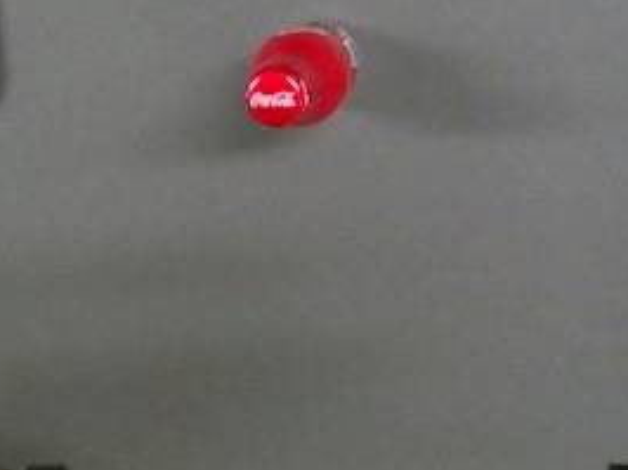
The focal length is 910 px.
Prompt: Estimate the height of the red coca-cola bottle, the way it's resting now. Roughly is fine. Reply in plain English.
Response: Its top is 188 mm up.

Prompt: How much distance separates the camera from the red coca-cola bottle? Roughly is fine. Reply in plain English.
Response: Looks like 409 mm.

